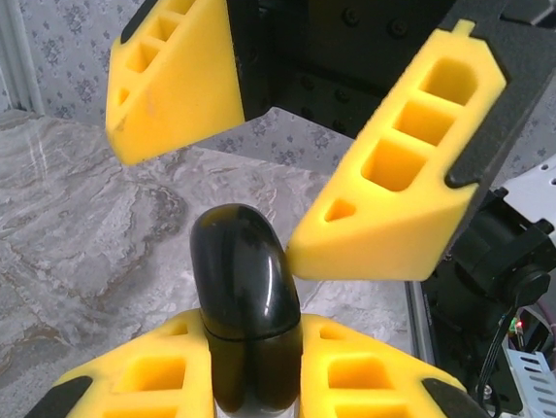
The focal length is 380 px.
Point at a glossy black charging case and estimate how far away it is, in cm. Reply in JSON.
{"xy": [244, 302], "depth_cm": 7.1}
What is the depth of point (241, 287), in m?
0.07
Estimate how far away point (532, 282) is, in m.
0.31
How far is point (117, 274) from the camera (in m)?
0.42
